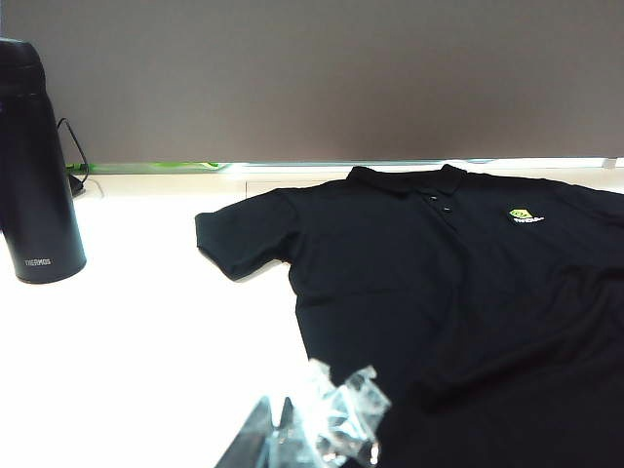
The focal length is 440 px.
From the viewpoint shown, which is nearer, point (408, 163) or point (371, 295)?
point (371, 295)

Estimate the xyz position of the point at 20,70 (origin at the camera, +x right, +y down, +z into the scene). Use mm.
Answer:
(-251, -138, 371)

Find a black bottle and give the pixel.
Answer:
(33,166)

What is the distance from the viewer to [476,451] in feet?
0.908

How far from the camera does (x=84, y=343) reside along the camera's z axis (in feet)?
1.186

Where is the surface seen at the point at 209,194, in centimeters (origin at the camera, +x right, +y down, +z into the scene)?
(-16.6, -6.1, 66.3)

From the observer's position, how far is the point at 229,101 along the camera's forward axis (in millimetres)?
701

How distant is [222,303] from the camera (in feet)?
1.361

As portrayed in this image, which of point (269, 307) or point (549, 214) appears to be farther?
point (549, 214)

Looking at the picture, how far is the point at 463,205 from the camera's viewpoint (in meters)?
0.633

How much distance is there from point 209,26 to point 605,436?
0.659 meters

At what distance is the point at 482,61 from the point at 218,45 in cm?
41.0

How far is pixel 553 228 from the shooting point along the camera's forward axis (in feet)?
1.871

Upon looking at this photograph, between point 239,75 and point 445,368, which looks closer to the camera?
point 445,368

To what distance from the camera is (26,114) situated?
38.3 centimetres

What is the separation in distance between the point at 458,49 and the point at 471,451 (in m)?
0.608

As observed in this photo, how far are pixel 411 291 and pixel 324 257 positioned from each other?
0.107 meters

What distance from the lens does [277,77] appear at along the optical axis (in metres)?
0.689
